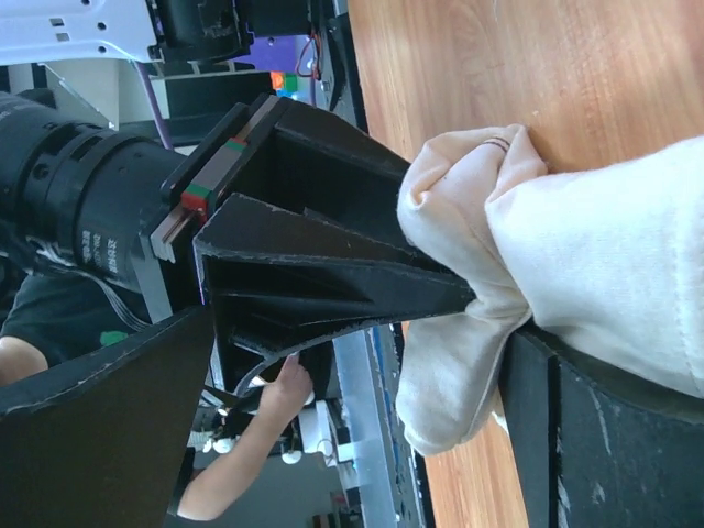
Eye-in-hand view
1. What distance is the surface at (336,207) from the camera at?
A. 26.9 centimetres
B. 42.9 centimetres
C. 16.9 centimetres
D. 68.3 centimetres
C.
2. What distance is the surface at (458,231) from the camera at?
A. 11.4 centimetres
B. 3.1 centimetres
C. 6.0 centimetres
A.
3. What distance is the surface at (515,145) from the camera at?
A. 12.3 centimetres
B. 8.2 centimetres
A.
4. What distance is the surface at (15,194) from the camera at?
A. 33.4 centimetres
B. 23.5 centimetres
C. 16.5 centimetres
C.
